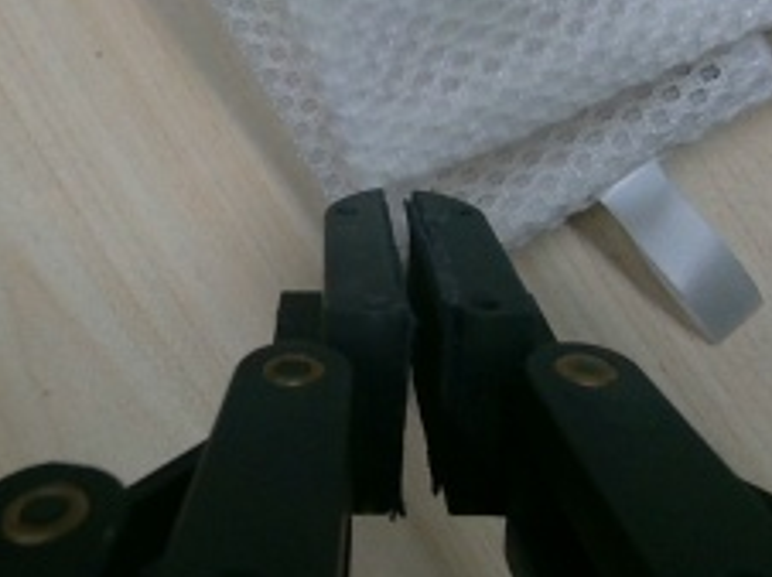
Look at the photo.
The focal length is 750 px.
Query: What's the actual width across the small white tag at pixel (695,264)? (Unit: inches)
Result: 0.5in
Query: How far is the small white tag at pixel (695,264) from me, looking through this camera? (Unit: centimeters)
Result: 11.8cm
